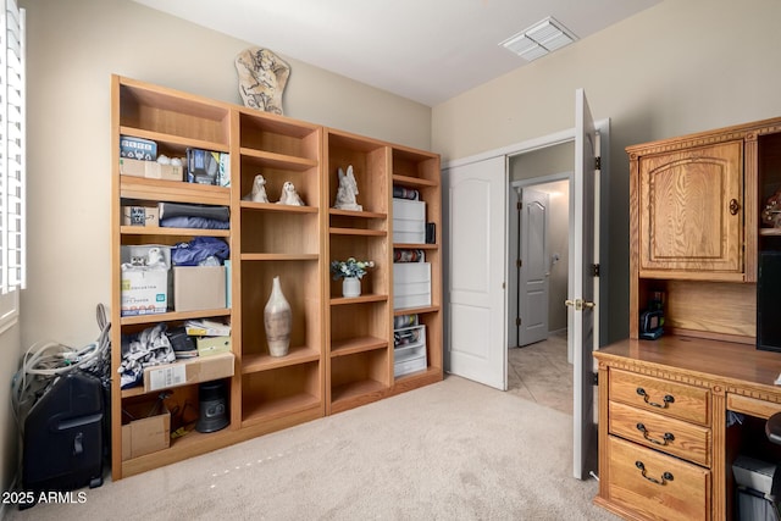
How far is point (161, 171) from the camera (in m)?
2.09
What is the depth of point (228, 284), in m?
2.31
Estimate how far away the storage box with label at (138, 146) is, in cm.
203.9
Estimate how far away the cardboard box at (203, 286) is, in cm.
218.4
